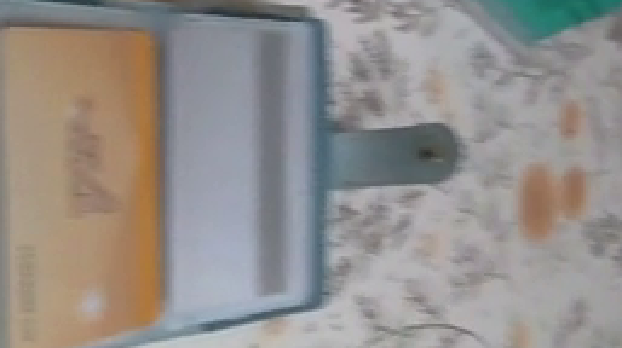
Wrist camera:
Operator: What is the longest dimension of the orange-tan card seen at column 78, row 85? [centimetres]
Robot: I make the orange-tan card seen at column 78, row 85 about 8.7 cm.
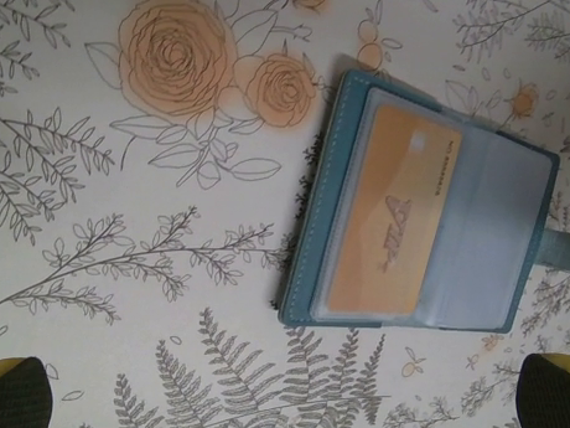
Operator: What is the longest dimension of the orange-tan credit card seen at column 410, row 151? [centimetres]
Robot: I make the orange-tan credit card seen at column 410, row 151 about 8.6 cm.
